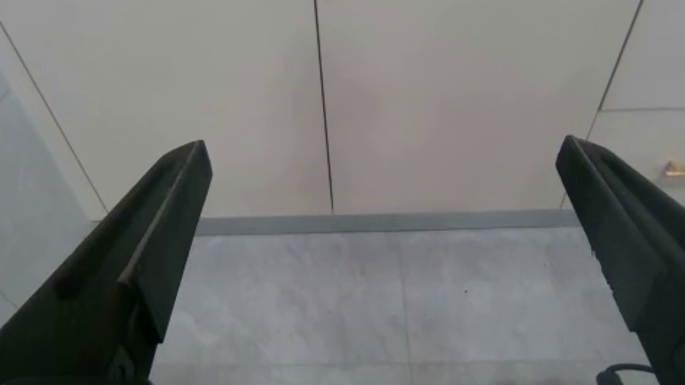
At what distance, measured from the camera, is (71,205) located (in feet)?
2.617

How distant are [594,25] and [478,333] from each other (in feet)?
1.720

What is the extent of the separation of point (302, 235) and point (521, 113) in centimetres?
50.7

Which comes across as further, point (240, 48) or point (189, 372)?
point (189, 372)

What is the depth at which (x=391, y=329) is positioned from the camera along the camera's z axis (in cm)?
83.2

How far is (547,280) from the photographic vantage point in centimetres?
88.0

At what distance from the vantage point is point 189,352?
816 mm

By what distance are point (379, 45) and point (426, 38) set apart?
0.062 metres

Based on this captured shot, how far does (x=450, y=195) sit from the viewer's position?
839 millimetres

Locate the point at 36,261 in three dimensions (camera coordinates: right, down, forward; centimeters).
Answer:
(-46.3, 10.5, 71.3)

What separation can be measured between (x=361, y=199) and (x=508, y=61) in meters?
0.348

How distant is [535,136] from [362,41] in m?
0.327

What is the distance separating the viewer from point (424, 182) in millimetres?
814

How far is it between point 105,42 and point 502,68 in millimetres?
540

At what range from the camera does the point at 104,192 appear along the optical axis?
2.657 feet

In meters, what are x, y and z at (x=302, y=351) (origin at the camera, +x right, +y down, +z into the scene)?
(-0.069, 0.272, 0.814)

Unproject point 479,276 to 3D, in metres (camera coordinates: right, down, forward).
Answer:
(0.263, 0.160, 0.897)

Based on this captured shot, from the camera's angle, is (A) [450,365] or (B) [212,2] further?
(A) [450,365]

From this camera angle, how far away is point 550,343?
796 mm

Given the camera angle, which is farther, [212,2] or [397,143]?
[397,143]

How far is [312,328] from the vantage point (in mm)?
844
